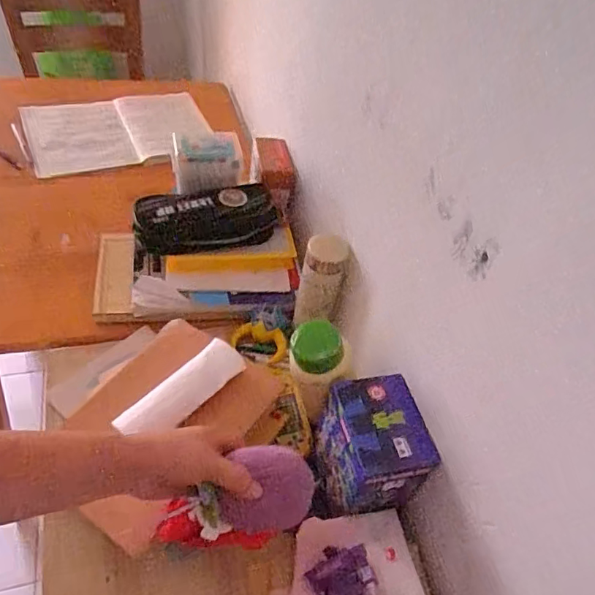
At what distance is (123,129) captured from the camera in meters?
1.082

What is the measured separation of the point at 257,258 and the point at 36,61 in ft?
4.276

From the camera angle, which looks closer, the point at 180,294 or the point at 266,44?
the point at 180,294

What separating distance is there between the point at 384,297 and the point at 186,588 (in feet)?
1.276

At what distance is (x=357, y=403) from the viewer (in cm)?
52.7

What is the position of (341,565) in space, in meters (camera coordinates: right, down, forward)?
(0.043, 0.263, 0.485)

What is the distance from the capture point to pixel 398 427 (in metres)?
0.515

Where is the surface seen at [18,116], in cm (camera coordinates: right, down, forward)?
(-58.7, -37.8, 109.1)

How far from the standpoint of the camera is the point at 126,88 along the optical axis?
116.9cm

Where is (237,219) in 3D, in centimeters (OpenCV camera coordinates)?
(-9.3, -11.9, 79.4)

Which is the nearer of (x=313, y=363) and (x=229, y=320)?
(x=313, y=363)

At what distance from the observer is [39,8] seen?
1.413m

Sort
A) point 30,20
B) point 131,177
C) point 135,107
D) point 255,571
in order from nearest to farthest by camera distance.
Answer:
point 255,571
point 131,177
point 135,107
point 30,20

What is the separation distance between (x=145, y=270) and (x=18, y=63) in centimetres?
139.5

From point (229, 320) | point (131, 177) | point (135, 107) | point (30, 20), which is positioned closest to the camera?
point (229, 320)

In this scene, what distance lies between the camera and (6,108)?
3.565 feet

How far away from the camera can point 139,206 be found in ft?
2.565

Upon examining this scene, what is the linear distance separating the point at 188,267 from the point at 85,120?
536 mm

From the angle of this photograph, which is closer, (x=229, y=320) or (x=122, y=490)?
(x=122, y=490)

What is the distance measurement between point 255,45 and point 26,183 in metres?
0.588

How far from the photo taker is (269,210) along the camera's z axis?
80.3 cm

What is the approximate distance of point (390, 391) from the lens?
1.750 feet

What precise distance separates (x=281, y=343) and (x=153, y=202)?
0.953ft
